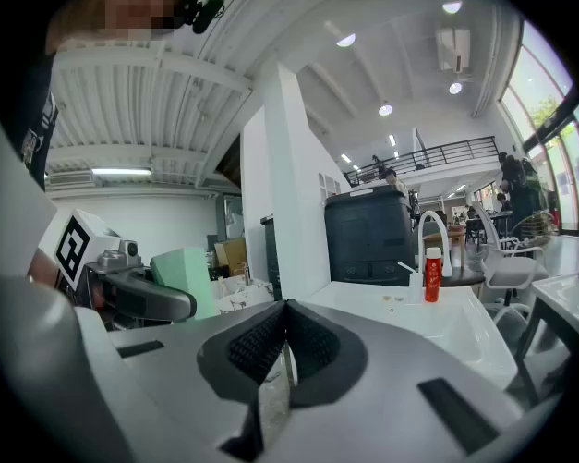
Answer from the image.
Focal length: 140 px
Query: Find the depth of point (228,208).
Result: I'd estimate 2263 millimeters.
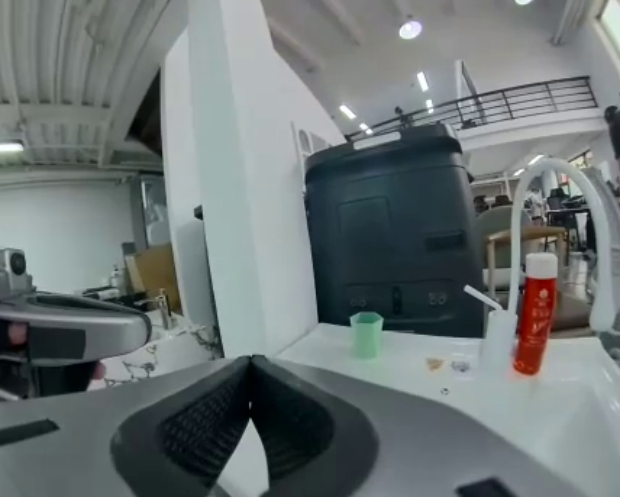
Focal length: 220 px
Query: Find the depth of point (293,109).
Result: I'd estimate 2136 millimeters.
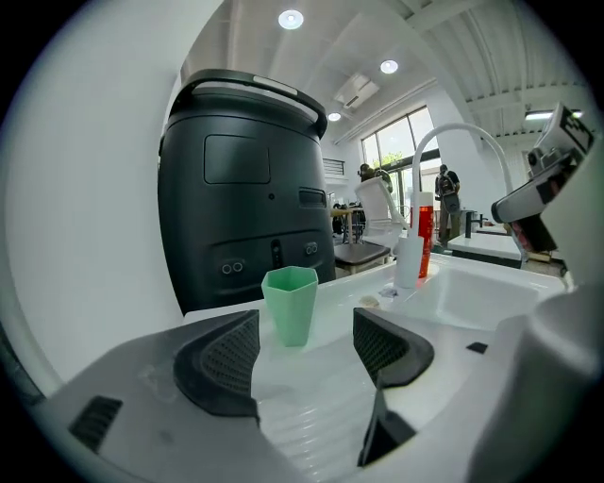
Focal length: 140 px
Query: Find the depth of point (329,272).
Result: I'd estimate 503 millimeters.
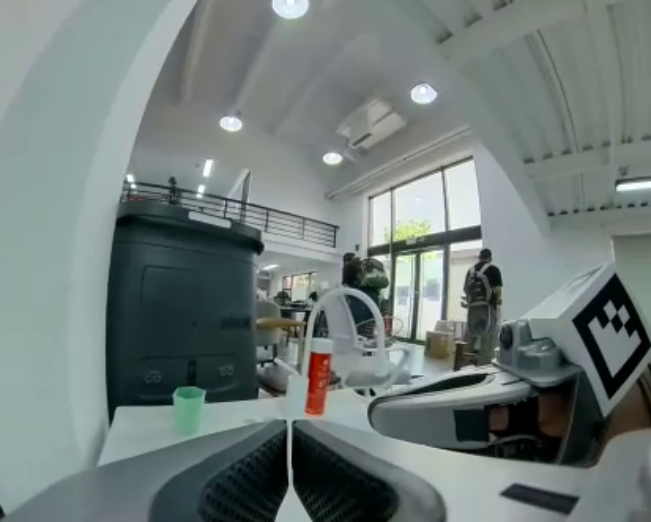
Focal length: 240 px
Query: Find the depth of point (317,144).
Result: I'd estimate 6462 millimeters.
